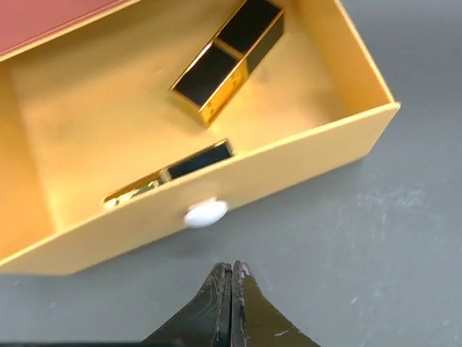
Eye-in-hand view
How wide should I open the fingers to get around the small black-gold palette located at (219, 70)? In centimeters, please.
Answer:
Roughly 2.8 cm.
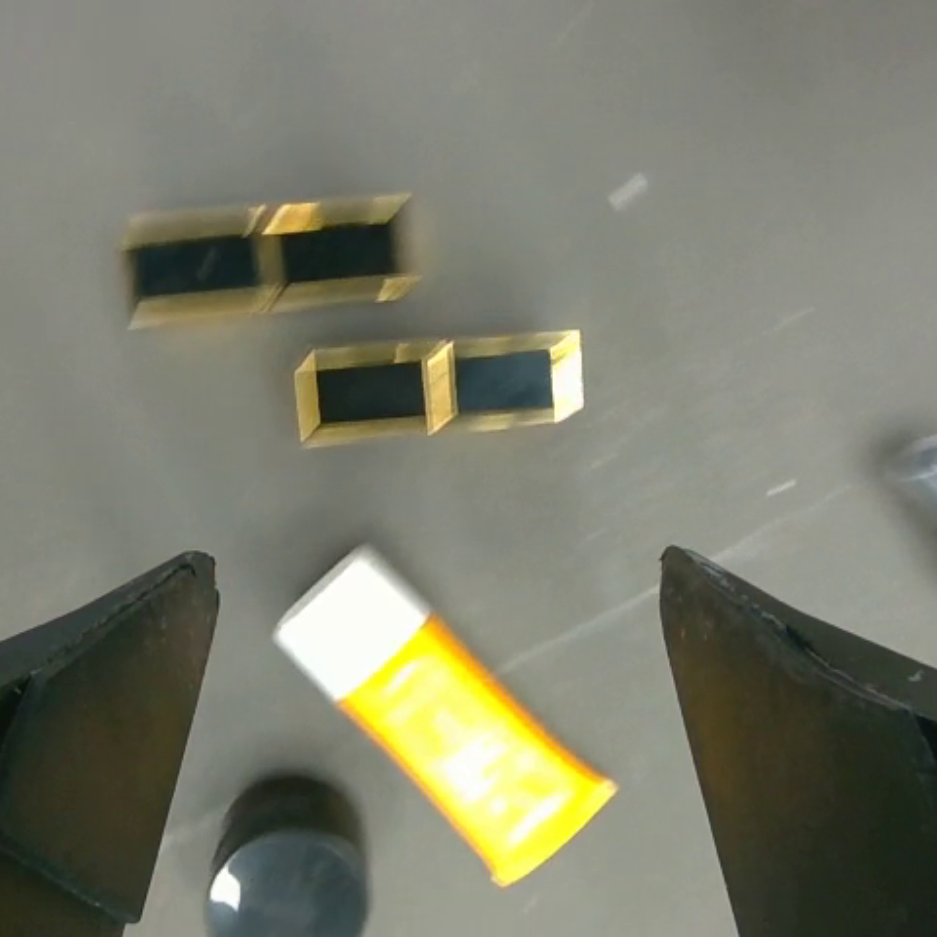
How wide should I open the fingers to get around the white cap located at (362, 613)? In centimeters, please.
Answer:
Roughly 3.7 cm.
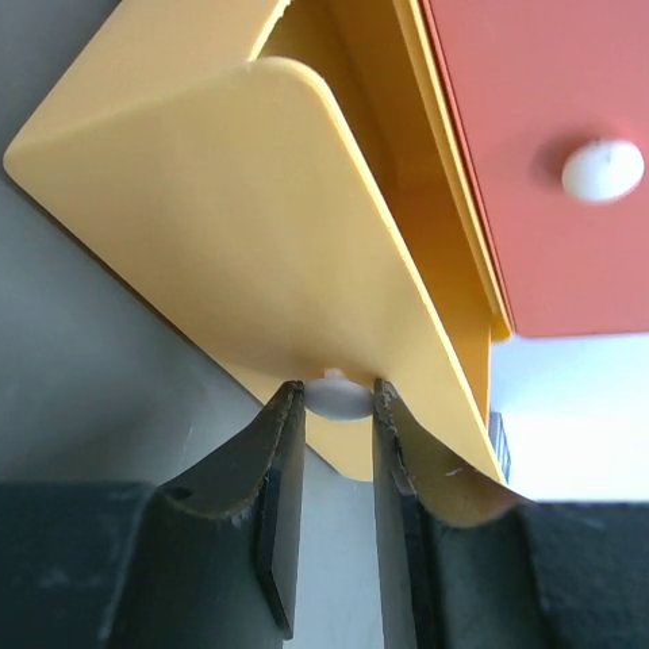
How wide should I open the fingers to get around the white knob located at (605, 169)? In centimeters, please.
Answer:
Roughly 2.2 cm.
